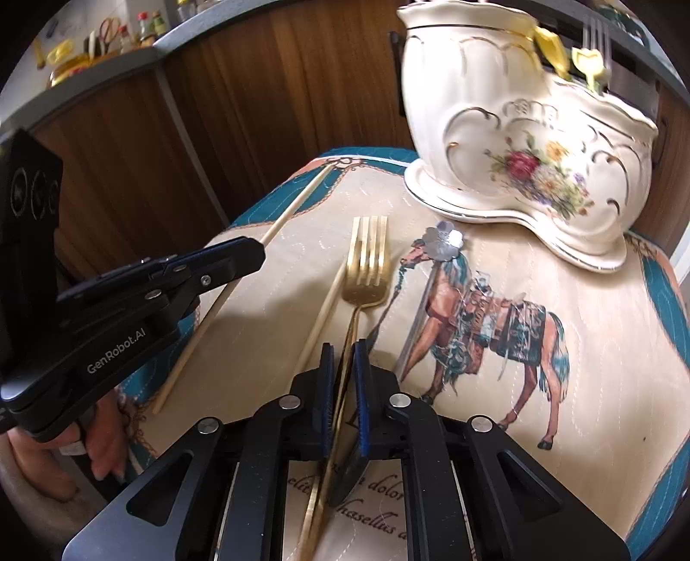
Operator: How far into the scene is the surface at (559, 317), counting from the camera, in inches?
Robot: The camera is 4.5 in from the surface at (559, 317).
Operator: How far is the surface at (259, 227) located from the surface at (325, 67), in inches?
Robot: The distance is about 12.6 in.
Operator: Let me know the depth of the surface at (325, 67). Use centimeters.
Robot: It's about 31.7 cm away.
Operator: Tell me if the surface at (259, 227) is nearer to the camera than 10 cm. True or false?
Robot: false
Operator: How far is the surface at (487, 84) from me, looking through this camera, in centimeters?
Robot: 8.5 cm.
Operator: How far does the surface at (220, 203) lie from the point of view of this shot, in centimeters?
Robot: Roughly 56.3 cm.
